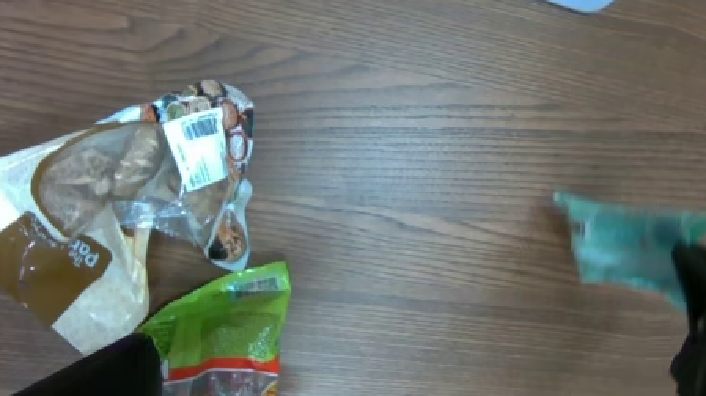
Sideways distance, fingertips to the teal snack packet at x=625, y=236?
16.6 cm right.
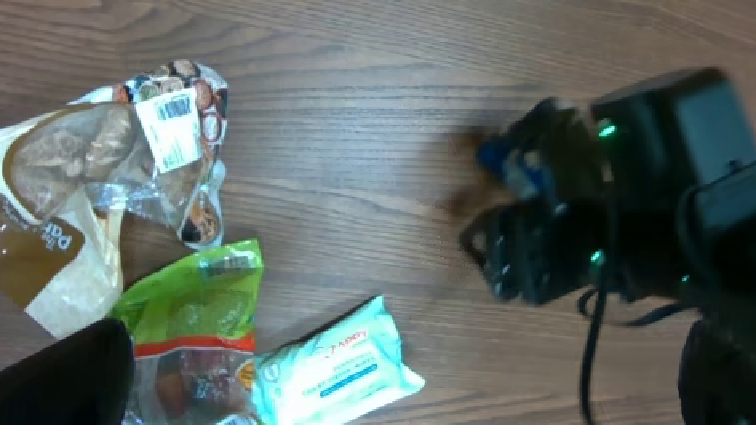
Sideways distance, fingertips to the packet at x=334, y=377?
4.9 cm left.
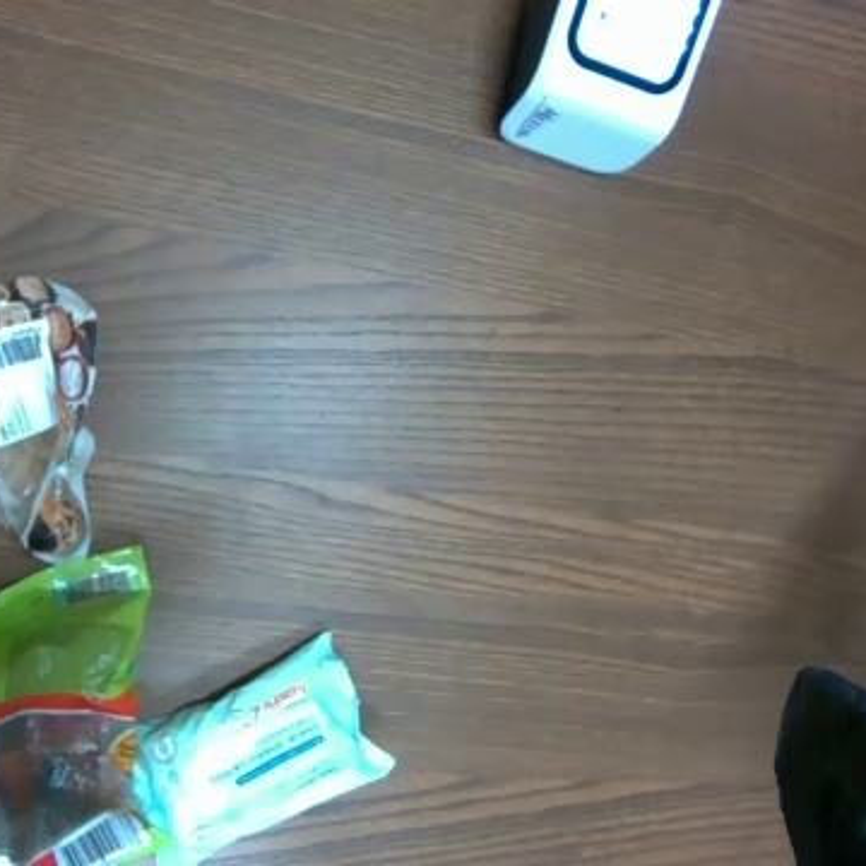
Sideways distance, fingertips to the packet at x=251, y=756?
5.3 cm left.
